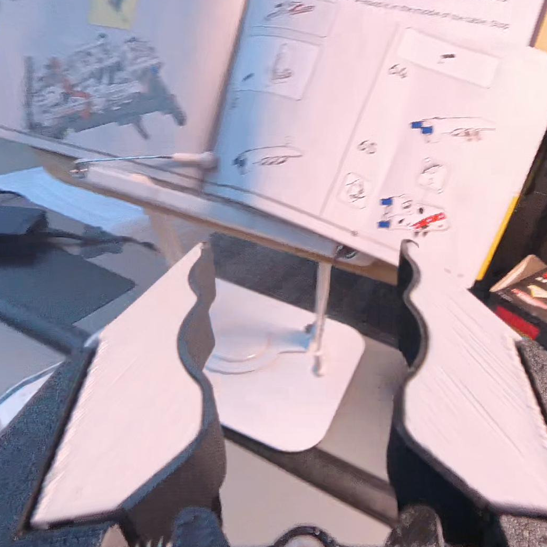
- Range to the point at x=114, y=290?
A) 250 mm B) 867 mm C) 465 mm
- C)
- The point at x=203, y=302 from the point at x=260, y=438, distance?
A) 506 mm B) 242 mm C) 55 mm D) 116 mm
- B)
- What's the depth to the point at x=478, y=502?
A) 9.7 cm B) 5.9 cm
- B)
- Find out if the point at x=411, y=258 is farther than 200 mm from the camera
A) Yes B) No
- B)
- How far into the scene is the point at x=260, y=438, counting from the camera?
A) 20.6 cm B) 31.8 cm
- B)
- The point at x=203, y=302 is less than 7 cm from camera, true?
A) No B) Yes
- A)
